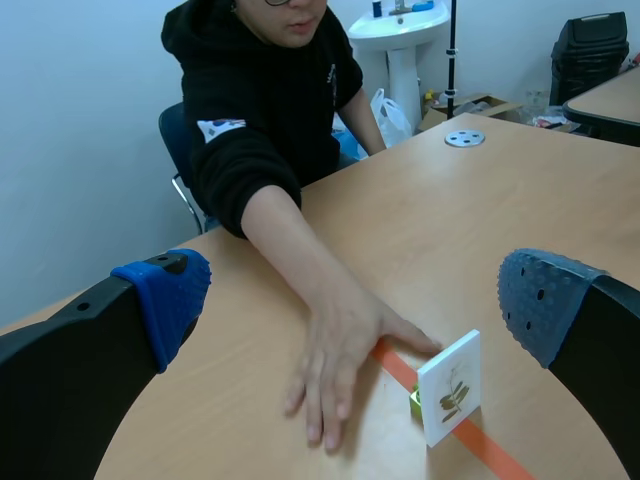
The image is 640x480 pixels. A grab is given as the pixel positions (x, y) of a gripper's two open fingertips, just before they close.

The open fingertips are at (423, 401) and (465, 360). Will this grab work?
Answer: No

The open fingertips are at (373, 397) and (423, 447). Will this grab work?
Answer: No

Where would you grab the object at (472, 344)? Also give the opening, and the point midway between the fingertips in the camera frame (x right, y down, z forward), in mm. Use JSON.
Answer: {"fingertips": [[408, 405], [488, 353]], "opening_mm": 80, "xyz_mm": [98, 100, 302]}

